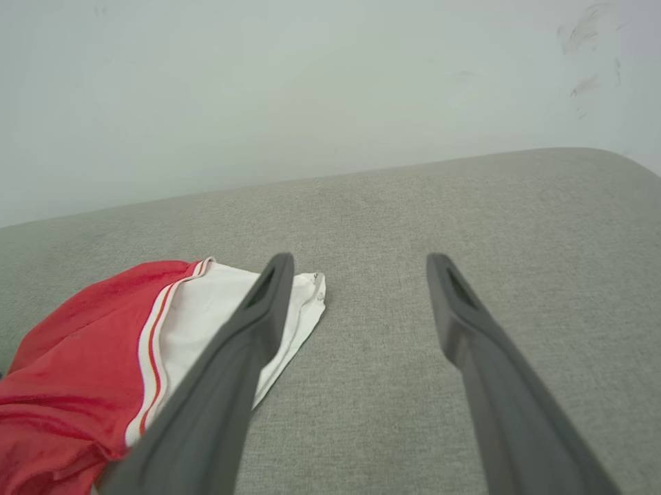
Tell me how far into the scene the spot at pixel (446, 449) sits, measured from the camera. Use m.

Estimated at 0.181 meters.

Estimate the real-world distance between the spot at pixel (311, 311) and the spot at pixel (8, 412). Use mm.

The distance is about 186 millimeters.

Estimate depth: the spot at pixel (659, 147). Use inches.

That's 22.7 inches.

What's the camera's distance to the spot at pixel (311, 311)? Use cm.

Estimated at 26.0 centimeters.

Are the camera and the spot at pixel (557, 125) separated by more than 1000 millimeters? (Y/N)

N.

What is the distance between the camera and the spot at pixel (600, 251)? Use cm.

Depth: 26.5 centimeters.

